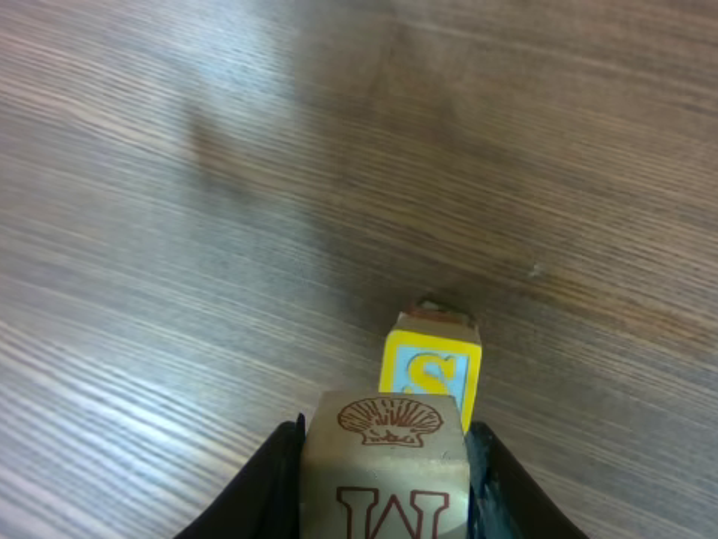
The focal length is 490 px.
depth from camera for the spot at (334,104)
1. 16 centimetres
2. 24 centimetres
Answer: 2
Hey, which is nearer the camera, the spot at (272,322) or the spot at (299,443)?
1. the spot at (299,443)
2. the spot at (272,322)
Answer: 1
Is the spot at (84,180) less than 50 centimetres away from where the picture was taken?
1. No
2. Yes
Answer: 2
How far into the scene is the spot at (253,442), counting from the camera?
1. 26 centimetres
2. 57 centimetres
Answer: 1
